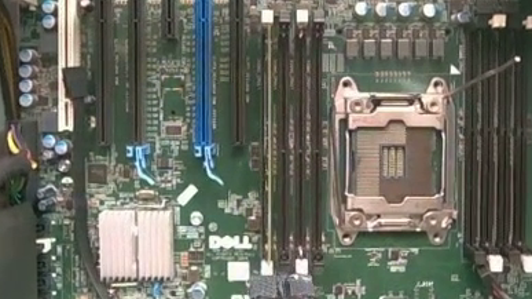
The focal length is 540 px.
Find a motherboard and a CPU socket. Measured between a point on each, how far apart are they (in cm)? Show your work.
Motherboard: at (312, 108), depth: about 33.2 cm
CPU socket: at (392, 149), depth: about 33.1 cm
Difference across the image: about 5.5 cm
Depth difference = 33.2 - 33.1 = 0.1 cm
Distance = sqrt(difference across the image^2 + depth difference^2) = sqrt(5.5^2 + 0.1^2) = 5.5 cm
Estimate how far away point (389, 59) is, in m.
0.33
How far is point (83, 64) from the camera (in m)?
0.34
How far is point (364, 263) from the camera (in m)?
0.34
